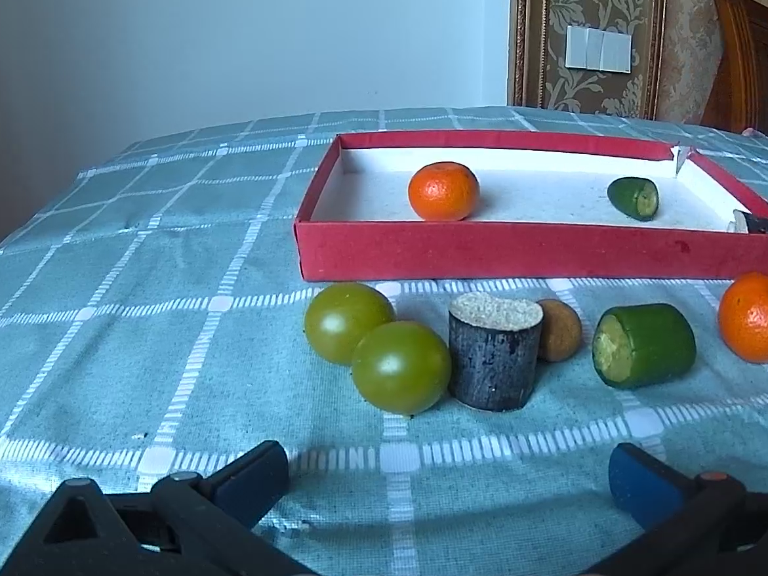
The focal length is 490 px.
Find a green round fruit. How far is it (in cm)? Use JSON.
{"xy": [344, 313], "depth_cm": 18.2}
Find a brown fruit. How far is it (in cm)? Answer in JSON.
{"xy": [563, 331], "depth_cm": 19.3}
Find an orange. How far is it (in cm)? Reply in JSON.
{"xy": [759, 317], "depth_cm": 19.0}
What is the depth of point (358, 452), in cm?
16.4
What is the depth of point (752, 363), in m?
0.205
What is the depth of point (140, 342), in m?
0.208
